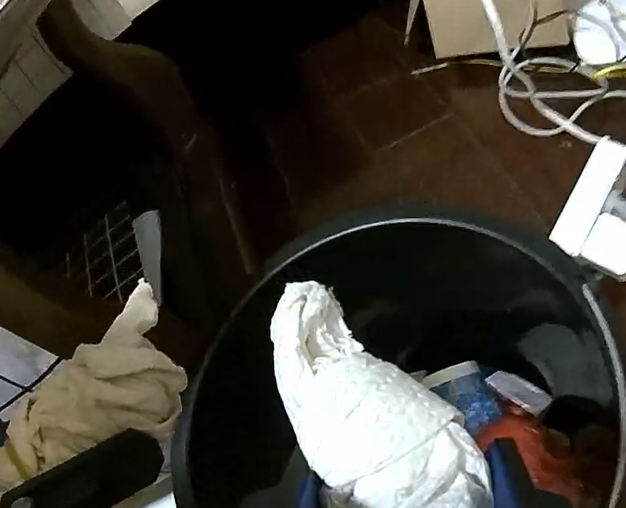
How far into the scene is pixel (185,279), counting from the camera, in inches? 21.5 in.
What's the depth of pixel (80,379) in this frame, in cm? 13.6 cm.
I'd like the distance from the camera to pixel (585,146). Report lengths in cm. 50.8 cm.
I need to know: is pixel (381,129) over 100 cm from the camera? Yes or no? No.
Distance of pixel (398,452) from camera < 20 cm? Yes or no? Yes.
